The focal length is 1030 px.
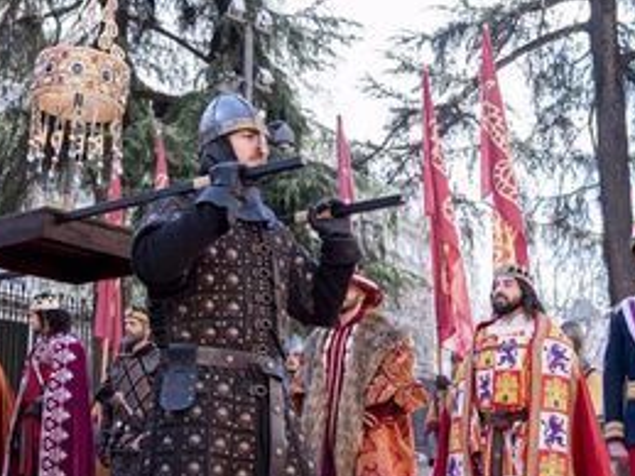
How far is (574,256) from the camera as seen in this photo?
15.5 m

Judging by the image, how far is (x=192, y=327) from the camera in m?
3.02

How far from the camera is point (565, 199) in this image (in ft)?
50.6

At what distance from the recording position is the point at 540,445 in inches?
206

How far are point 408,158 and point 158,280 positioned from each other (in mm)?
11612

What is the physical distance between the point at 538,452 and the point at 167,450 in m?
2.83

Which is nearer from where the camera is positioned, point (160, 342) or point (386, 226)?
point (160, 342)

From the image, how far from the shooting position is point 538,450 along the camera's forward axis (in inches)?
205

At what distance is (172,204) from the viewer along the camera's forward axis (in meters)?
3.24

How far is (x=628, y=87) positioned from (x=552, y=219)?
213 cm

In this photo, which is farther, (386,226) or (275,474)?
(386,226)

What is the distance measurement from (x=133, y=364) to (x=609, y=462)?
282cm

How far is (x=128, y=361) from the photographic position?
245 inches

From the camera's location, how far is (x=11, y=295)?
13.6m

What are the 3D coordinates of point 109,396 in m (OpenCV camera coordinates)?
(-1.32, 1.00, 6.40)

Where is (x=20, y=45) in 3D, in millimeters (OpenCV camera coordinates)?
(-3970, -2554, 13839)

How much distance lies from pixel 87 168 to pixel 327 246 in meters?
11.1

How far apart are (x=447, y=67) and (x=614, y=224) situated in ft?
10.6

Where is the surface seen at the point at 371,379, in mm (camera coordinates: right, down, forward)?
(311, 819, 5905)

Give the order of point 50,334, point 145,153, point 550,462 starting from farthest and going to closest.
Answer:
point 145,153 → point 50,334 → point 550,462

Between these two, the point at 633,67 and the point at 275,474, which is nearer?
the point at 275,474

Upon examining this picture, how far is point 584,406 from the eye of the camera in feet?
17.7

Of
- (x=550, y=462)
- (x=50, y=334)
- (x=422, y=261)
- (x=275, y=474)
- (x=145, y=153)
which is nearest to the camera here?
(x=275, y=474)
